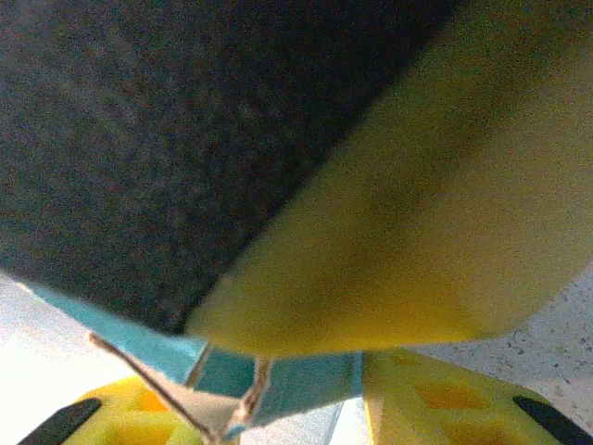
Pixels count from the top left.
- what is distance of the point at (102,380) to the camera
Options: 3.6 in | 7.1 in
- 7.1 in
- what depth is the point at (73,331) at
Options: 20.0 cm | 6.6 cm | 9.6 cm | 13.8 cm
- 20.0 cm
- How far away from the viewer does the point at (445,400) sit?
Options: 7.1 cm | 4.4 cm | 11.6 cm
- 7.1 cm
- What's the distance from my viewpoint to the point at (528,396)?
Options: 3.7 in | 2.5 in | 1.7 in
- 2.5 in
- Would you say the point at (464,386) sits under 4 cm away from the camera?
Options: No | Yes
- No
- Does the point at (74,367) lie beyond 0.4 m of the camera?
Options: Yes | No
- No
